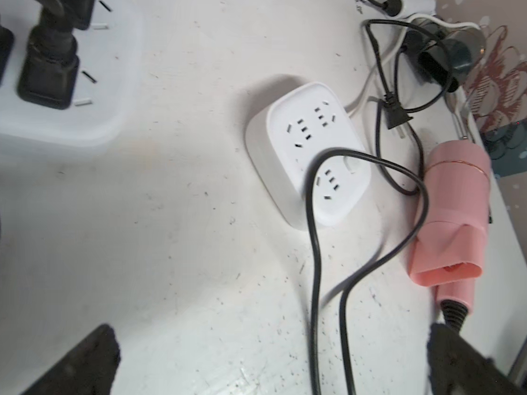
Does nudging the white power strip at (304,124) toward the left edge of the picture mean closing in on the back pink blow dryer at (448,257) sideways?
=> No
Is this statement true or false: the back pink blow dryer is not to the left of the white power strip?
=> True
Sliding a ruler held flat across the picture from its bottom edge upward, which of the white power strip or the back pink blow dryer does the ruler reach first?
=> The back pink blow dryer
